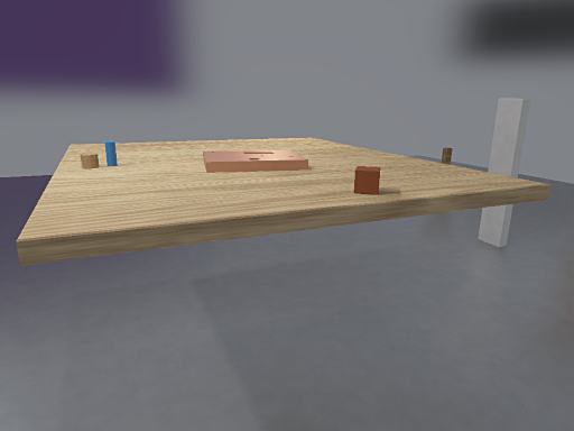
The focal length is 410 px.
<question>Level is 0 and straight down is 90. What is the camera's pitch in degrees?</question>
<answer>16</answer>
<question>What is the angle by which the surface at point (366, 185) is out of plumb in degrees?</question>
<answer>0</answer>
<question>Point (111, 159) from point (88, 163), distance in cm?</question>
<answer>5</answer>
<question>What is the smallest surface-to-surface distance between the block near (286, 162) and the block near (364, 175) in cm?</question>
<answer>20</answer>
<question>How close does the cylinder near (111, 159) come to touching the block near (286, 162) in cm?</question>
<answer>19</answer>
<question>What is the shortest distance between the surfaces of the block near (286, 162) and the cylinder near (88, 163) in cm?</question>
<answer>22</answer>
